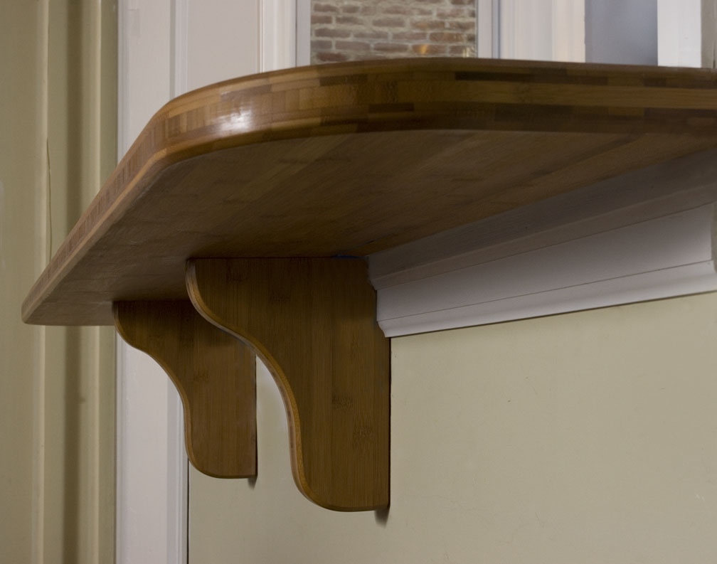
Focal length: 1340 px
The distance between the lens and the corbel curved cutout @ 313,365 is 131.6 centimeters.
